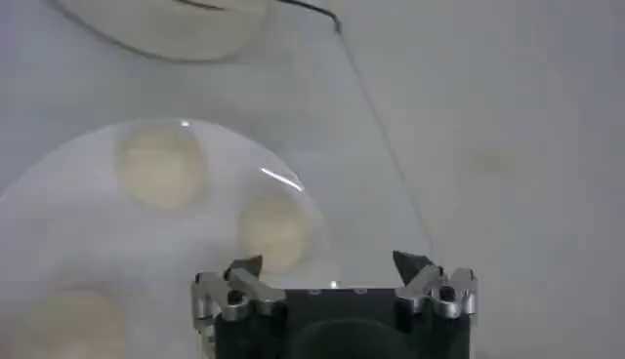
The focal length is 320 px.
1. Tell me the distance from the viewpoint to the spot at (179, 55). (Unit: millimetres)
377 mm.
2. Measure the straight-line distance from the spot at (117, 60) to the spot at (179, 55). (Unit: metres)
0.066 m.
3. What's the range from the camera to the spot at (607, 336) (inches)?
15.1 in.
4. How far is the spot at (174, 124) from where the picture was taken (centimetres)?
32.9 cm.
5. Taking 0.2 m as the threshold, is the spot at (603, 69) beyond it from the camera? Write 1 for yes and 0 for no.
1
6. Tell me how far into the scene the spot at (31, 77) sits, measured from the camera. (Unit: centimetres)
29.7 cm.
